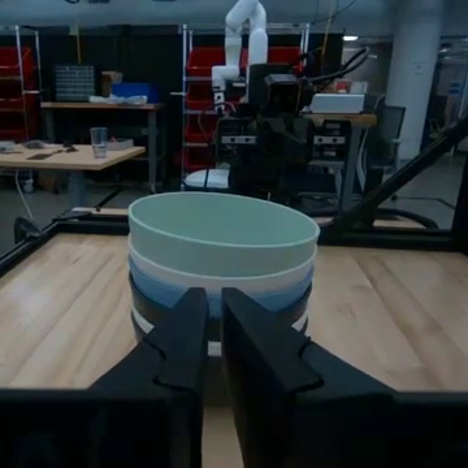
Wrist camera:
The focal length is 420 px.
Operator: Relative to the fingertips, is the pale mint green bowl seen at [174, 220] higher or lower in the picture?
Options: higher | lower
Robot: higher
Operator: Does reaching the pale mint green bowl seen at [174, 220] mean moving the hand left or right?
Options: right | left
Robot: left
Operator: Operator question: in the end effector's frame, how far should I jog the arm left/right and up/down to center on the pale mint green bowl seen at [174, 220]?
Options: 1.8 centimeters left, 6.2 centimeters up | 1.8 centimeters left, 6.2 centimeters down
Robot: 1.8 centimeters left, 6.2 centimeters down
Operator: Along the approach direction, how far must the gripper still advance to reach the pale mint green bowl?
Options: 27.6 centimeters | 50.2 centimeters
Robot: 27.6 centimeters
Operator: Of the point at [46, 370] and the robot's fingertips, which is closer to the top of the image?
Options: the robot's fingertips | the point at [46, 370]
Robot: the robot's fingertips
